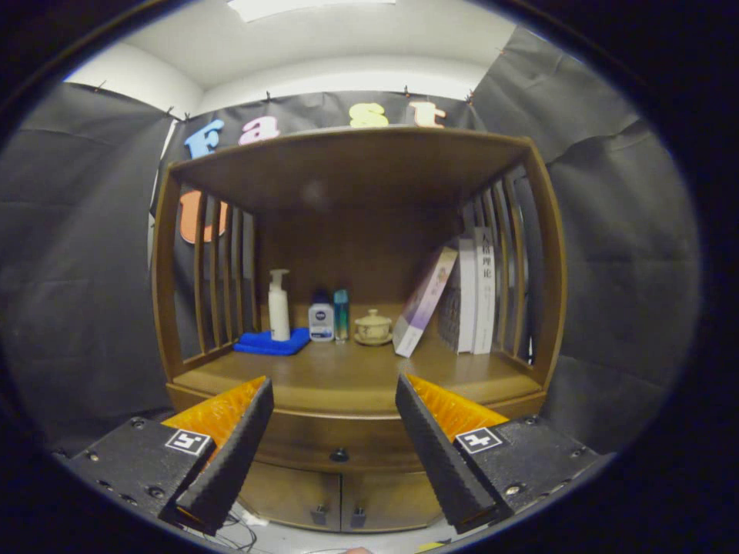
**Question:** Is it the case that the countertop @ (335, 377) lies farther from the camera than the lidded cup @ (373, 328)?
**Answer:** no

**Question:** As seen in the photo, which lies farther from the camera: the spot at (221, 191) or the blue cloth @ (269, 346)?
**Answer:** the blue cloth @ (269, 346)

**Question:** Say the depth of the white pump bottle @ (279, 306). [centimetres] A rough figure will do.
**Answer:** 52 cm

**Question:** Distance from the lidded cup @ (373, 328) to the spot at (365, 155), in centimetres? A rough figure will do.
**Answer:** 38 cm

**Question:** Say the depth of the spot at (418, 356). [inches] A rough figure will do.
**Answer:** 17 in

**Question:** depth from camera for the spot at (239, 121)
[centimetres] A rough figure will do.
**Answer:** 94 cm

